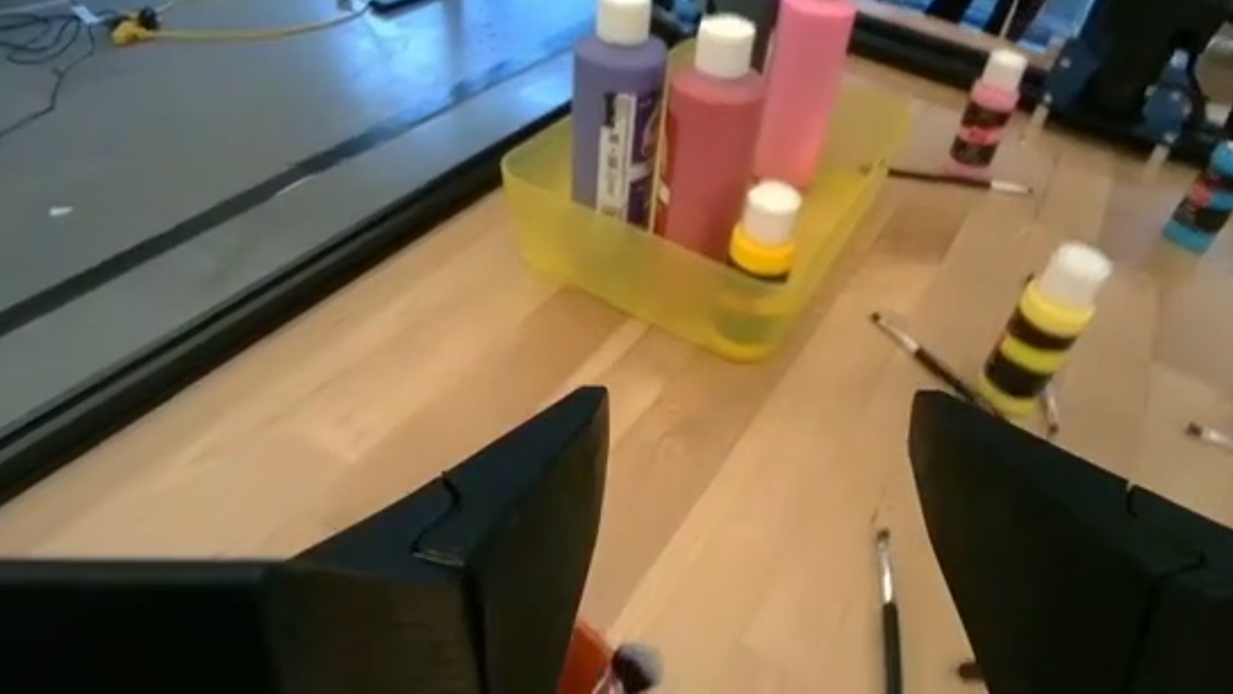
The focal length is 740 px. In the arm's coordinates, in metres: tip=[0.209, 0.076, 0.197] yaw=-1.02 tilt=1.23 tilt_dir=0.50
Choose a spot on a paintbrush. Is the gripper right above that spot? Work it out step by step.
Paintbrush: at (1211, 435)
Where the gripper would land: below the picture
Error right in the picture ≈ 0.313 m
Error up in the picture ≈ 0.192 m
Picture right, in the arm's axes = (cos(yaw), sin(yaw)) = (cos(-1.02), sin(-1.02)) = (0.523, -0.852)
Picture up, in the arm's axes = (-sin(yaw), cos(yaw)) = (0.852, 0.523)
Move = error right × picture right + error up × picture up = 0.313 × (0.523, -0.852) + 0.192 × (0.852, 0.523) = (0.327, -0.166) m
Goal = tip + move = (0.209, 0.076) + (0.327, -0.166) = (0.536, -0.090) m
Length of the move = √(0.327² + (-0.166)²) = 0.367 m
Lined up (within 0.02 m)? 0.367 ≥ 0.02, so no
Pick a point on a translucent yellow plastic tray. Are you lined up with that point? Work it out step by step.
Translucent yellow plastic tray: at (731, 310)
Where the gripper would land: below the picture
Error right in the picture ≈ 0.035 m
Error up in the picture ≈ 0.219 m
Picture right, in the arm's axes = (cos(yaw), sin(yaw)) = (cos(-1.02), sin(-1.02)) = (0.523, -0.852)
Picture up, in the arm's axes = (-sin(yaw), cos(yaw)) = (0.852, 0.523)
Move = error right × picture right + error up × picture up = 0.035 × (0.523, -0.852) + 0.219 × (0.852, 0.523) = (0.205, 0.085) m
Goal = tip + move = (0.209, 0.076) + (0.205, 0.085) = (0.414, 0.161) m
Length of the move = √(0.205² + 0.085²) = 0.222 m
Lined up (within 0.02 m)? 0.222 ≥ 0.02, so no
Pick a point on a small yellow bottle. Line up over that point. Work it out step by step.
Small yellow bottle: at (1054, 306)
Where the gripper would land: below the picture
Error right in the picture ≈ 0.189 m
Error up in the picture ≈ 0.202 m
Picture right, in the arm's axes = (cos(yaw), sin(yaw)) = (cos(-1.02), sin(-1.02)) = (0.523, -0.852)
Picture up, in the arm's axes = (-sin(yaw), cos(yaw)) = (0.852, 0.523)
Move = error right × picture right + error up × picture up = 0.189 × (0.523, -0.852) + 0.202 × (0.852, 0.523) = (0.271, -0.055) m
Goal = tip + move = (0.209, 0.076) + (0.271, -0.055) = (0.480, 0.021) m
Length of the move = √(0.271² + (-0.055)²) = 0.277 m
Lined up before the move (within 0.02 m)? 0.277 ≥ 0.02, so no
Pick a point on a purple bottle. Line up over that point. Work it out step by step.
Purple bottle: at (619, 78)
Where the gripper would land: below the picture
Error right in the picture ≈ -0.036 m
Error up in the picture ≈ 0.286 m
Picture right, in the arm's axes = (cos(yaw), sin(yaw)) = (cos(-1.02), sin(-1.02)) = (0.523, -0.852)
Picture up, in the arm's axes = (-sin(yaw), cos(yaw)) = (0.852, 0.523)
Move = error right × picture right + error up × picture up = -0.036 × (0.523, -0.852) + 0.286 × (0.852, 0.523) = (0.225, 0.180) m
Goal = tip + move = (0.209, 0.076) + (0.225, 0.180) = (0.434, 0.256) m
Length of the move = √(0.225² + 0.180²) = 0.288 m
Lined up before the move (within 0.02 m)? 0.288 ≥ 0.02, so no
